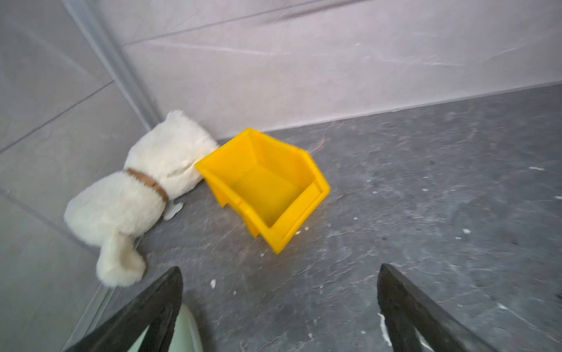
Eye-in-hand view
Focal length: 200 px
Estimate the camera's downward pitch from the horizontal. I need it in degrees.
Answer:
43 degrees
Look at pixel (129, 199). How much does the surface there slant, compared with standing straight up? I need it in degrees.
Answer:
42 degrees
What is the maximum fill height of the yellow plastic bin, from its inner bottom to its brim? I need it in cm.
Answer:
7.3 centimetres
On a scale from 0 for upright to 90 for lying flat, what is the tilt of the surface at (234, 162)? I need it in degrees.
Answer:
4 degrees
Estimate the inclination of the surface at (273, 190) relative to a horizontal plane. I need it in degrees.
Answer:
1 degree
